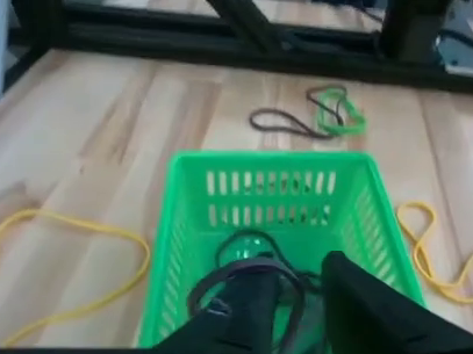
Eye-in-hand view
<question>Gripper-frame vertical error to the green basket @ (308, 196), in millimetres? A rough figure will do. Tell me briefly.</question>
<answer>Go 20 millimetres down.</answer>
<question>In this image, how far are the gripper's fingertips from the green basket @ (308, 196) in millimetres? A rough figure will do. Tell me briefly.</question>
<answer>The gap is 124 millimetres.</answer>
